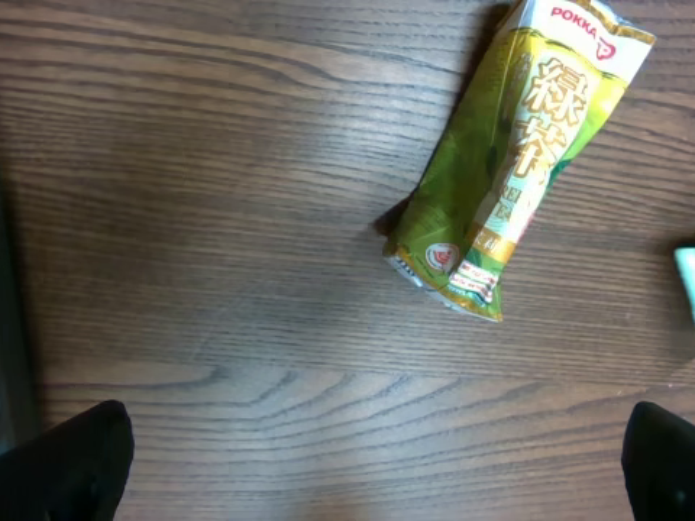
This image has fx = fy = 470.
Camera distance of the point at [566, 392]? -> about 27.0 centimeters
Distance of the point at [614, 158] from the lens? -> about 23.2 centimeters
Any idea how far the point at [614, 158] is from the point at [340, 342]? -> about 17.0 centimeters
